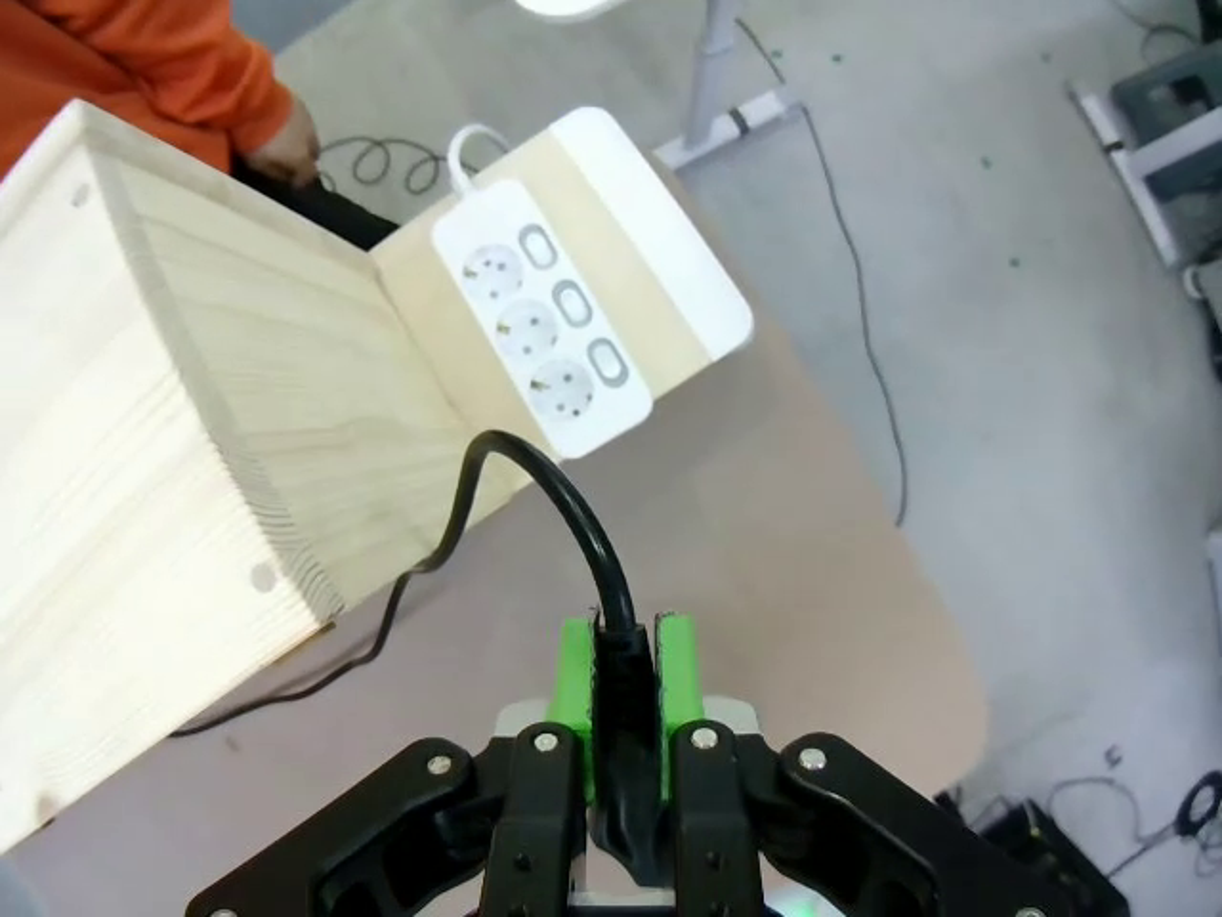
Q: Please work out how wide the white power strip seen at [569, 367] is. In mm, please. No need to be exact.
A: 68 millimeters
